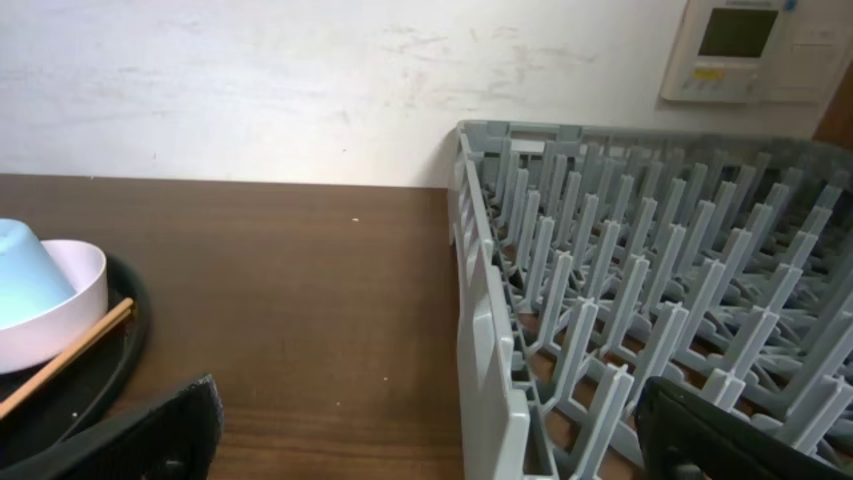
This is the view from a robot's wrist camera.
From fingertips to the round tray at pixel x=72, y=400, what's the distance? No need to be exact. Tell me briefly.
The round tray is 309 millimetres away.
How far away along the pointing direction is the light blue cup from the gripper fingertips? No need to be exact. Tell me briefly.
That'd be 189 millimetres.
am i left of the light blue cup
No
